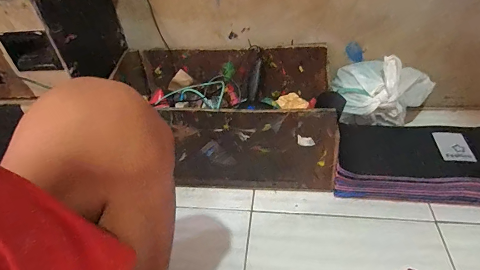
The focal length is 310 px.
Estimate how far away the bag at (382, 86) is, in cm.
82.0
